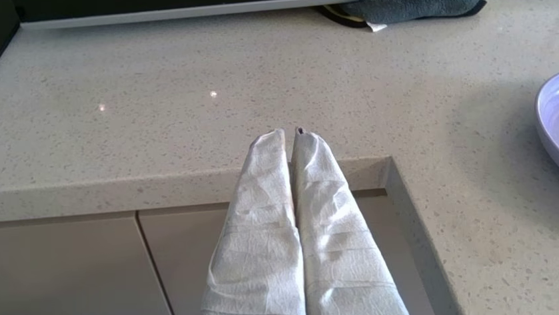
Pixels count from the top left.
[request] Which object has the greater depth, the spot at pixel (194, 232) or the spot at pixel (530, 49)? Format: JSON
[reply] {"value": "spot at pixel (530, 49)"}
[request] What depth would a depth sensor at the camera report for the spot at pixel (208, 152) in inches? Format: JSON
[reply] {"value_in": 14.1}
[request] depth of the spot at pixel (519, 82)
Use inches. Format: JSON
[reply] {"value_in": 17.0}
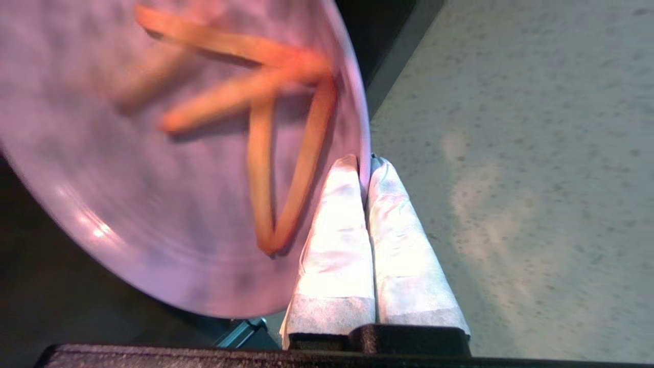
[request] Which object has the greater depth, the spot at pixel (488, 334) or the spot at pixel (105, 15)? Format: JSON
[reply] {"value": "spot at pixel (488, 334)"}
[request] What depth would a depth sensor at the camera report for the spot at pixel (60, 79) in inches? Format: JSON
[reply] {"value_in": 6.8}
[request] depth of the spot at pixel (626, 347)
Use inches. Format: JSON
[reply] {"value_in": 6.4}
